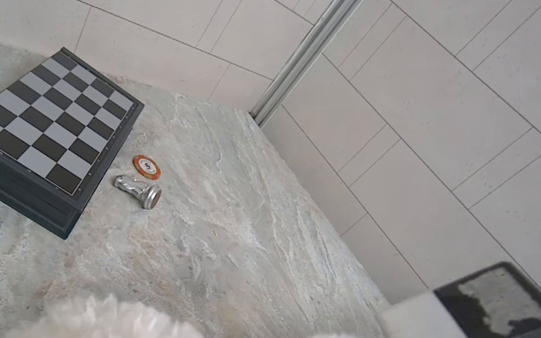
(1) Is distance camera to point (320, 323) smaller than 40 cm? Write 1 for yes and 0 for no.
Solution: 0
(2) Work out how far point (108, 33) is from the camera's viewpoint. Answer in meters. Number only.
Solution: 0.625
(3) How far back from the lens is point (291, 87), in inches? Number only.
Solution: 38.0
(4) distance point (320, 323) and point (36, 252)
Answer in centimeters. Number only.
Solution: 38.2
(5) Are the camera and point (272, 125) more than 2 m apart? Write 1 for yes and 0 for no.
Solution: 0
